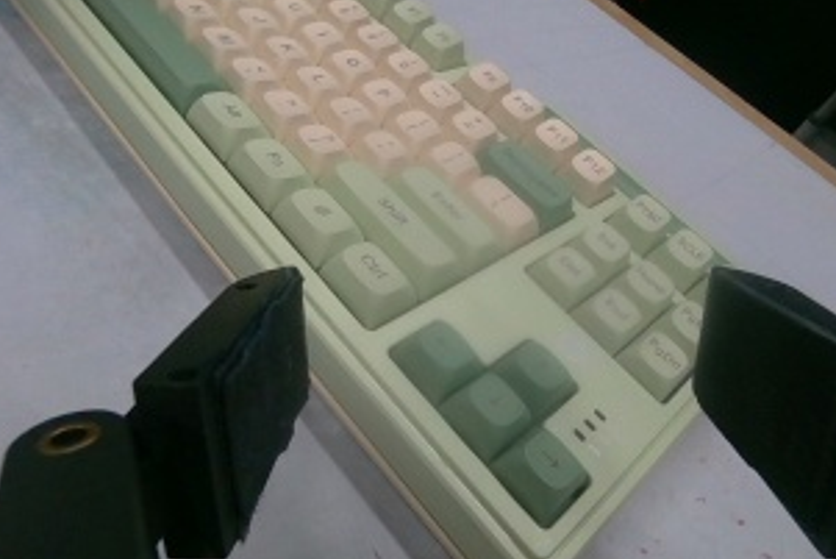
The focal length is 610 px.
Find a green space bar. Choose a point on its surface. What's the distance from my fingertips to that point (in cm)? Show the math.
Where the fingertips would meet: at (502, 324), depth ≈ 11.2 cm
Green space bar: at (184, 73), depth ≈ 18.8 cm
Ahead = object depth - fingertip depth = 18.8 - 11.2 = 7.6 cm
Right of the fingertips ≈ -9.3 cm
Down from the fingertips ≈ -7.4 cm
Total distance = sqrt(ahead^2 + right^2 + down^2) = sqrt(7.6^2 + (-9.3)^2 + (-7.4)^2) = 14.1 cm
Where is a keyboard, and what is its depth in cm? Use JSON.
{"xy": [351, 151], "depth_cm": 19.5}
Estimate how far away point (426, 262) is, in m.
0.170
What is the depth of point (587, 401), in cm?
16.6
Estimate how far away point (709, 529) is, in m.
0.183
